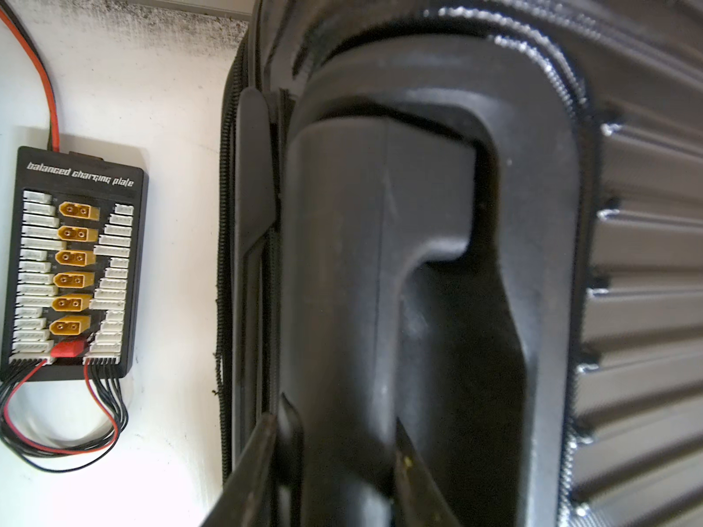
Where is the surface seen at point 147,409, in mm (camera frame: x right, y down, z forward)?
(-158, 105, 216)

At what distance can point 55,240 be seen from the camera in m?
0.17

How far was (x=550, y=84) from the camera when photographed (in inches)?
2.80

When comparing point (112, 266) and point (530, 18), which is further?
point (112, 266)

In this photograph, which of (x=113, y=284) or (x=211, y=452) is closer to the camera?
(x=113, y=284)

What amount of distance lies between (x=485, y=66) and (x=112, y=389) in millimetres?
260

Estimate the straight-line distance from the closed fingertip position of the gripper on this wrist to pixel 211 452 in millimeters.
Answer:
205

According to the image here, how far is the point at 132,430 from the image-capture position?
0.21 metres

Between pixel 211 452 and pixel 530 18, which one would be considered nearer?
pixel 530 18

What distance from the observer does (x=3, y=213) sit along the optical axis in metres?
0.17

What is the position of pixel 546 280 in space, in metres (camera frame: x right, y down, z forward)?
(0.049, 0.004, 0.078)

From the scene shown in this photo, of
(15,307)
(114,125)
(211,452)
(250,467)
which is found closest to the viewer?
(250,467)

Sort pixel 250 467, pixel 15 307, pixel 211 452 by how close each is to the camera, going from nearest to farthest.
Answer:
pixel 250 467, pixel 15 307, pixel 211 452

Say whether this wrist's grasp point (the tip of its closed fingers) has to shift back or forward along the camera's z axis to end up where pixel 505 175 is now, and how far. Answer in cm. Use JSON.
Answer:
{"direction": "back", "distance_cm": 2.5}

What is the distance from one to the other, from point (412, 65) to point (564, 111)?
0.04 m

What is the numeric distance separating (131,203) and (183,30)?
131mm

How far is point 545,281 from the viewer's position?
7.8 centimetres

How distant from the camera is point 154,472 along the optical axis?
0.22 meters

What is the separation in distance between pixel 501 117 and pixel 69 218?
0.802ft

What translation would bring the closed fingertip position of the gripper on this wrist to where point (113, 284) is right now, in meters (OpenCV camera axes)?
(-0.158, -0.036, 0.096)

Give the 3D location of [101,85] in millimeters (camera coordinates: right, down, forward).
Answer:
(-177, -117, 193)

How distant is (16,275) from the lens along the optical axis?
168mm

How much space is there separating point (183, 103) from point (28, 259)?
0.14 meters

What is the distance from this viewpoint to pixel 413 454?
75mm

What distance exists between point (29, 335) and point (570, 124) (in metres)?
0.28

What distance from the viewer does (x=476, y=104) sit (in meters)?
0.07

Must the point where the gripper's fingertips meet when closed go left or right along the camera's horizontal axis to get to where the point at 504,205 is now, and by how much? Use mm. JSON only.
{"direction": "right", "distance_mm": 42}
